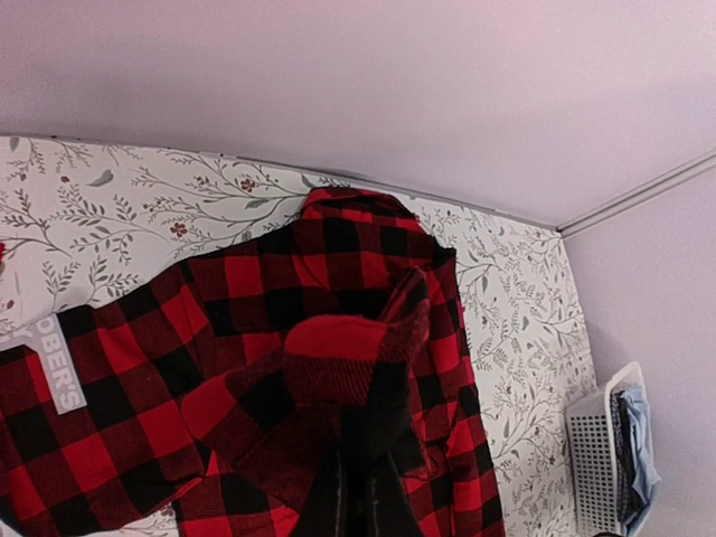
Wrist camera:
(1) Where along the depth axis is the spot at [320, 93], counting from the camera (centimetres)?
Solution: 33.6cm.
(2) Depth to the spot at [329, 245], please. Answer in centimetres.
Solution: 39.9cm.
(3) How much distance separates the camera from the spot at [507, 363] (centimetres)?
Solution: 53.4cm.
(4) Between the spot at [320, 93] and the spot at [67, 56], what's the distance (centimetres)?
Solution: 23.2cm.
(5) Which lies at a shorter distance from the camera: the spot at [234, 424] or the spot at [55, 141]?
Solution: The spot at [234, 424].
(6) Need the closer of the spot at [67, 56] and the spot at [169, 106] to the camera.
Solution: The spot at [67, 56].
